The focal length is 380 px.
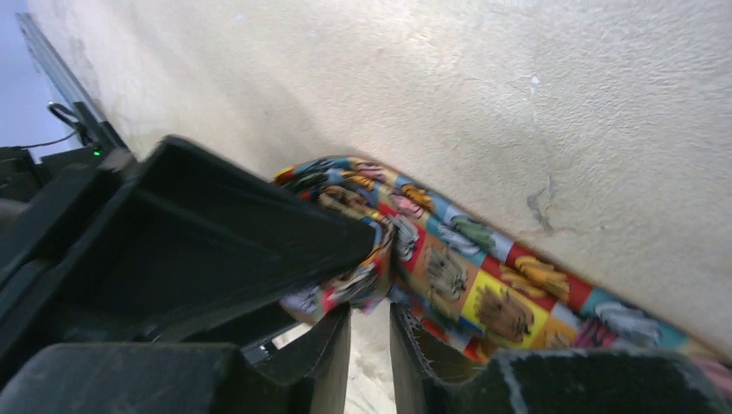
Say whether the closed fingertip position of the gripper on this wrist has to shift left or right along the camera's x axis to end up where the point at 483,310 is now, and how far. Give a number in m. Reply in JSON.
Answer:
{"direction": "right", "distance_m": 0.038}

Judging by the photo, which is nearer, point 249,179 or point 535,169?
point 535,169

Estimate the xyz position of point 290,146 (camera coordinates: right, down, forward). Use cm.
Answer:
(-4.0, -3.2, 18.1)

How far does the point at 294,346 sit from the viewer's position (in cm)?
9.2

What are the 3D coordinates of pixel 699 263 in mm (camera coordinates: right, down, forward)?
(73, 11, 82)

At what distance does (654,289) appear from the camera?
0.091 meters

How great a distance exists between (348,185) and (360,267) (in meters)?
0.034

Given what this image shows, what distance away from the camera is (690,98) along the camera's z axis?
0.073 m

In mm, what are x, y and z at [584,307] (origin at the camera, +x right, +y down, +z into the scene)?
(58, 26, 101)

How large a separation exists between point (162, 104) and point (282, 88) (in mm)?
172

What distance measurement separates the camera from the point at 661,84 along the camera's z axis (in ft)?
0.247

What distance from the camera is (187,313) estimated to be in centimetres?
11.7

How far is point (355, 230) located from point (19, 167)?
436 millimetres

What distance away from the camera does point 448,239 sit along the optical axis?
12.4 cm

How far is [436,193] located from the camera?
5.06 inches

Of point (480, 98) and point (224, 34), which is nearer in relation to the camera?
point (480, 98)

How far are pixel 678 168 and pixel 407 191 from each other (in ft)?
0.249

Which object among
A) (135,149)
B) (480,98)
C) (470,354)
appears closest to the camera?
(480,98)

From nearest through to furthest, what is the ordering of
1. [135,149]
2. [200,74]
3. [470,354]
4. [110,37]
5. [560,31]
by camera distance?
[560,31], [470,354], [200,74], [110,37], [135,149]

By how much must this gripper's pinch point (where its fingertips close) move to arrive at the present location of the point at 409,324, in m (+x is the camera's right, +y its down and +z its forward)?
(0.014, -0.001, -0.032)

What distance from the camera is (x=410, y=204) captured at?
5.20 inches

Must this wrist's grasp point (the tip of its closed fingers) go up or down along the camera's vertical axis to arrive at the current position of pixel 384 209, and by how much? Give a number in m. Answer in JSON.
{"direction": "up", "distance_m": 0.037}

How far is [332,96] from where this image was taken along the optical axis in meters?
0.146

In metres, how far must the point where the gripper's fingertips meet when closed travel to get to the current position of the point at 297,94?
0.093

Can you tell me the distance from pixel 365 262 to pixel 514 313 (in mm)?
52

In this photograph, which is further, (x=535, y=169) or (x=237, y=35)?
(x=237, y=35)

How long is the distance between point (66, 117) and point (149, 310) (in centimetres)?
51.0
